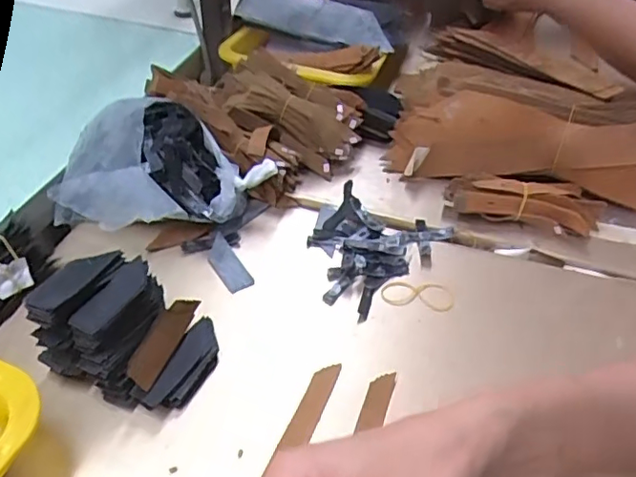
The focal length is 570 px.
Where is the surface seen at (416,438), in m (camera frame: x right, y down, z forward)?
(0.041, 0.082, 0.236)

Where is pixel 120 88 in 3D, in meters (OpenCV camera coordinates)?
(-0.358, -0.273, 1.038)

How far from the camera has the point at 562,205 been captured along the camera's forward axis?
521mm

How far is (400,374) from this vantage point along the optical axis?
42.0cm

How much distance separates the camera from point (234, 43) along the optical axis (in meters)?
0.682

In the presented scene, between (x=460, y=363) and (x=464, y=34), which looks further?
(x=464, y=34)

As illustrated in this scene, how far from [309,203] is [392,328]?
0.167 meters

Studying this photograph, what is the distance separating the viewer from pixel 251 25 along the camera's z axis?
2.462 feet

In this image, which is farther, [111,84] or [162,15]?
[111,84]

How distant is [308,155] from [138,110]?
0.558 ft

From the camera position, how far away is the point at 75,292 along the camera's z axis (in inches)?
14.90

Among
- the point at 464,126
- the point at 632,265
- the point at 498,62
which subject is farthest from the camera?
the point at 498,62

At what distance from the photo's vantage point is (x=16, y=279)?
0.437 meters

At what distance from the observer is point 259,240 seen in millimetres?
514

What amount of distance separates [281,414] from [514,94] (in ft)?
1.282

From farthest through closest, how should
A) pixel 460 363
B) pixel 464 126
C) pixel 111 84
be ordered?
1. pixel 111 84
2. pixel 464 126
3. pixel 460 363

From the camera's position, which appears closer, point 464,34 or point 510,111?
point 510,111

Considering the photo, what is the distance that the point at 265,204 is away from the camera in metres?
0.546

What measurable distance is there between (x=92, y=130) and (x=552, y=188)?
42.7cm

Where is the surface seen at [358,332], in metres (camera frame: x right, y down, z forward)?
(0.031, 0.073, 0.441)

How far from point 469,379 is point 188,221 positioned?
0.266 meters

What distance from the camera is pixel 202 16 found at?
28.08 inches

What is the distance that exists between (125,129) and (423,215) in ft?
0.916
